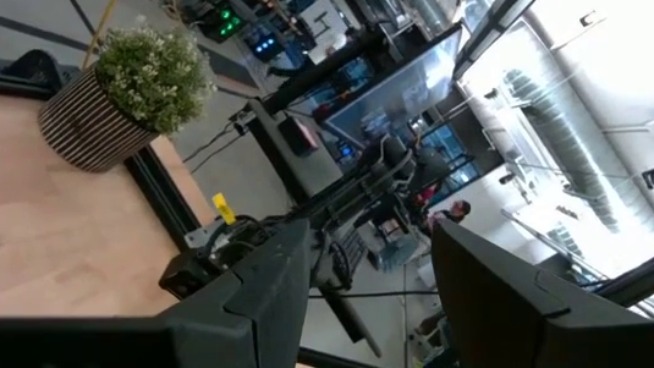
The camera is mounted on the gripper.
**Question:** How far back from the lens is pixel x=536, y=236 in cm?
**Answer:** 483.8

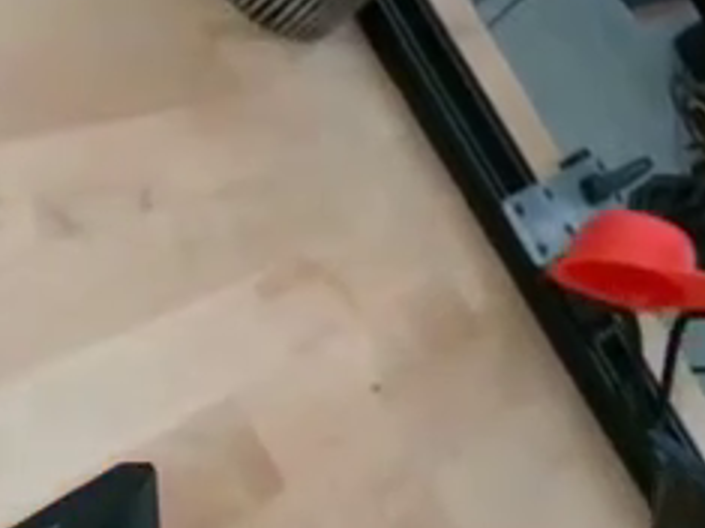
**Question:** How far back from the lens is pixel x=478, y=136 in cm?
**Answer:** 69.3

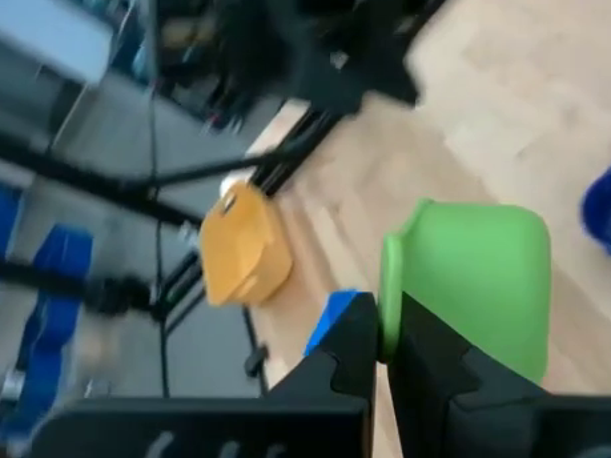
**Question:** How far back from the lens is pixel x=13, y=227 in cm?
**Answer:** 337.1

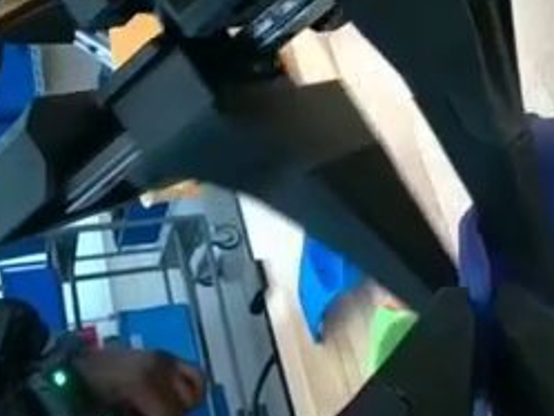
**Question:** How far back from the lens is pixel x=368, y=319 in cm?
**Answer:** 42.3

